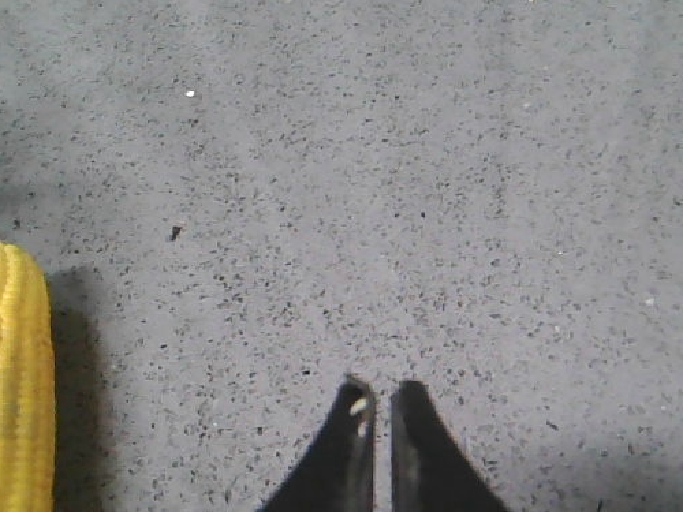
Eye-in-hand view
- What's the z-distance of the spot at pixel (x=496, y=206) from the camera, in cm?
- 28 centimeters
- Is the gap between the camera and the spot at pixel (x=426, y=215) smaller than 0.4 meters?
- Yes
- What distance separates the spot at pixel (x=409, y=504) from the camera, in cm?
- 8 centimeters
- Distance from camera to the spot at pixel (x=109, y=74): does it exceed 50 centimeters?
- No
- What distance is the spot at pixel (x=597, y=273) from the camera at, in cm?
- 25 centimeters
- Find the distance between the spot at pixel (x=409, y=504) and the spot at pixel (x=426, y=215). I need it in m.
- 0.21 meters
